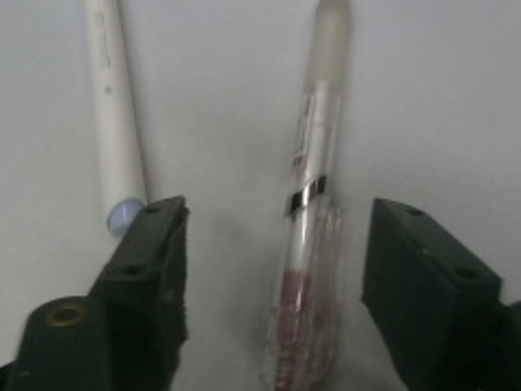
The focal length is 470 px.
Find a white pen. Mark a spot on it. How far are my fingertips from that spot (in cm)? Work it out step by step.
Where the fingertips would meet: at (267, 238), depth: about 11.2 cm
White pen: at (115, 113), depth: about 14.7 cm
Ahead = object depth - fingertip depth = 14.7 - 11.2 = 3.5 cm
Right of the fingertips: about -4.5 cm
Down from the fingertips: about -3.7 cm
Distance = sqrt(ahead^2 + right^2 + down^2) = sqrt(3.5^2 + (-4.5)^2 + (-3.7)^2) = 6.8 cm
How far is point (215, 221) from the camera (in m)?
0.137
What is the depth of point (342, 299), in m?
0.122
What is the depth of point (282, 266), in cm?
12.2
